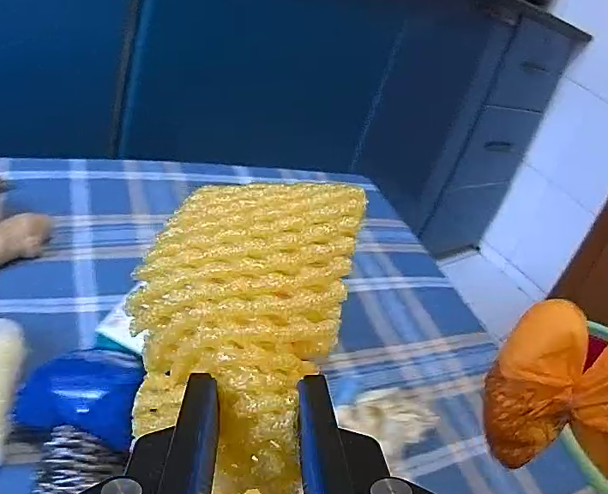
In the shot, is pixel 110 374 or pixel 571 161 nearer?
pixel 110 374

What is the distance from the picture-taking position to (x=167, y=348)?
0.414 ft

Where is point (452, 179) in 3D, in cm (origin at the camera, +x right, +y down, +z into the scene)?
(37.1, -16.7, 128.1)

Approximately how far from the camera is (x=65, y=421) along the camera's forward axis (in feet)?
0.663

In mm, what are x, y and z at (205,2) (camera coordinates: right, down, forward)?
(-118, -305, 600)

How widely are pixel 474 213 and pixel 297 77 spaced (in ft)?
2.962

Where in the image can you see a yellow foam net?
[248, 285]

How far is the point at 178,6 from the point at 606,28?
4.012 ft

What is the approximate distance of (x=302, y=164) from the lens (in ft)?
2.974

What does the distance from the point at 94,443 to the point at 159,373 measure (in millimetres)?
103

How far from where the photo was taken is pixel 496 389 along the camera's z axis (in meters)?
0.176

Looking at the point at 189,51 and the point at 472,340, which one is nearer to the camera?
the point at 472,340

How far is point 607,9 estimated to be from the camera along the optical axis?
3.912 ft

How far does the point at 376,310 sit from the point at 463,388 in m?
0.088

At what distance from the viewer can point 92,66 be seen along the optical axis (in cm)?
56.3

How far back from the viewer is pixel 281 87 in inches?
30.24

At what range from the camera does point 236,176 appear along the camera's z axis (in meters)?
0.492

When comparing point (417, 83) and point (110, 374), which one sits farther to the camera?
point (417, 83)
